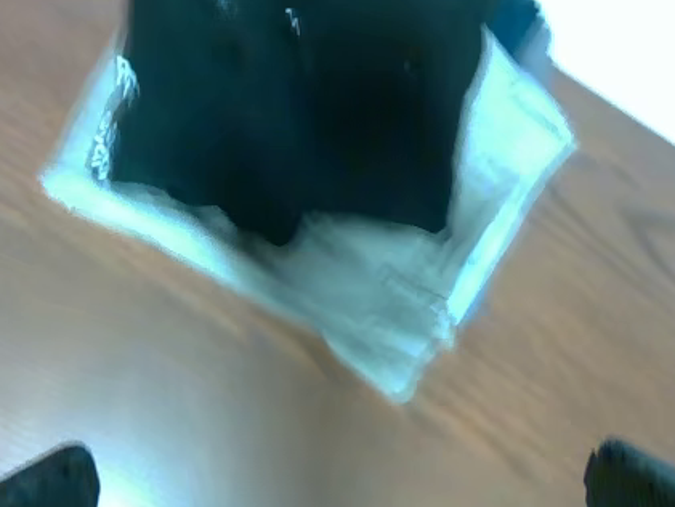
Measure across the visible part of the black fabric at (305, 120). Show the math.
Actual size ≈ 19.8 cm
Edge pixels: (119, 120), (459, 120)
Size in the image = 459 - 119 = 340 px
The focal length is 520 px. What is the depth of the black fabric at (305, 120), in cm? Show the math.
Distance = focal length × actual size / size in the image = 520 × 19.8 / 340 = 30.3 cm
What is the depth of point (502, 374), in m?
0.412
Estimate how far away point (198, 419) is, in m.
0.347
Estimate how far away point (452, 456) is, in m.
0.390
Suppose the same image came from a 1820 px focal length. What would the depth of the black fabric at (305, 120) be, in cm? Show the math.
Distance = focal length × actual size / size in the image = 1820 × 19.8 / 340 = 106.0 cm
